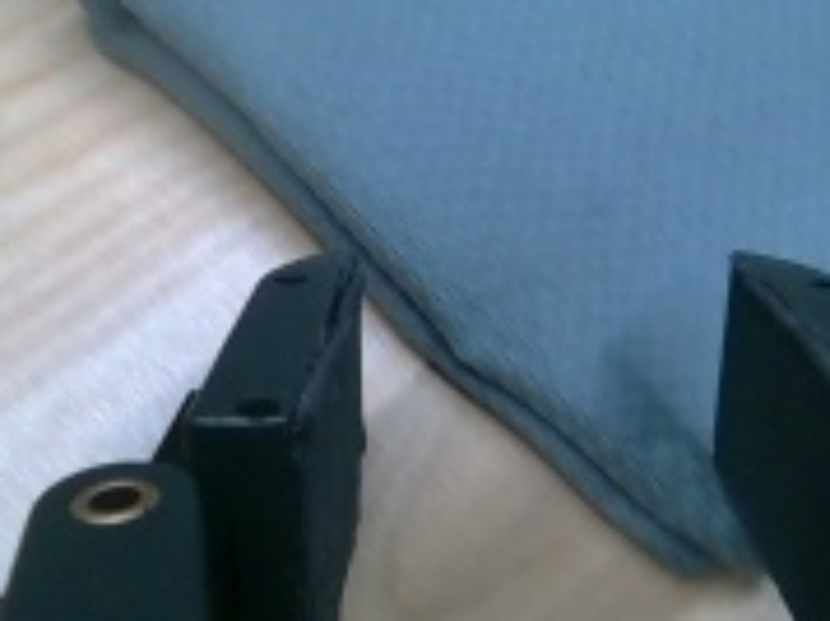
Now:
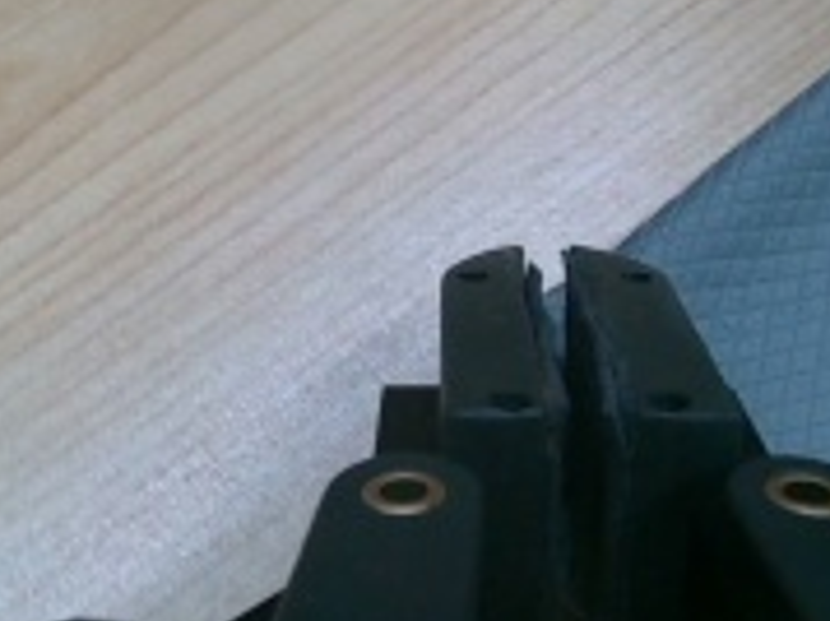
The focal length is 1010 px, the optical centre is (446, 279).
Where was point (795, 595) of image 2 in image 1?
on the gripper
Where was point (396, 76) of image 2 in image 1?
out of view
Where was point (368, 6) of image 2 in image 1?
out of view
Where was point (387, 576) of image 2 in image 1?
on the gripper
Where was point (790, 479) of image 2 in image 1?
on the gripper
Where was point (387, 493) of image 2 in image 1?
on the gripper
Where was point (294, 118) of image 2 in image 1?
out of view
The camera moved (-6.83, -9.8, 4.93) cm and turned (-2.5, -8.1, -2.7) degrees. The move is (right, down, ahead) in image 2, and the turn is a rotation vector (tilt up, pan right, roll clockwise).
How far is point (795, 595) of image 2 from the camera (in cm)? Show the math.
In image 1: it moves with the camera, so can't triangulate
Estimated depth ≈ 5.9 cm
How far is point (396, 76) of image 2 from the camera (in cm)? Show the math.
In image 1: out of view, so can't triangulate
Estimated depth ≈ 13.8 cm
